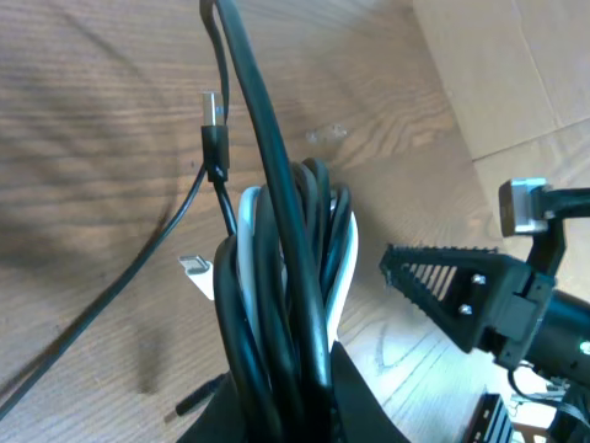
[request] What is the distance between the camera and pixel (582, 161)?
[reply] Its depth is about 29.1 in.
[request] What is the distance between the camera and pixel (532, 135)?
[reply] Its depth is about 30.6 in.
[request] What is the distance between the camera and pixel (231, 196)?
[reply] Its depth is about 13.4 in.
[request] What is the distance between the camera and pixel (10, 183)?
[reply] Its depth is about 8.8 in.
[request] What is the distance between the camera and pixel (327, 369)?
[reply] Its depth is about 2.7 in.
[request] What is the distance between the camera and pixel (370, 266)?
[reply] Its depth is about 18.1 in.
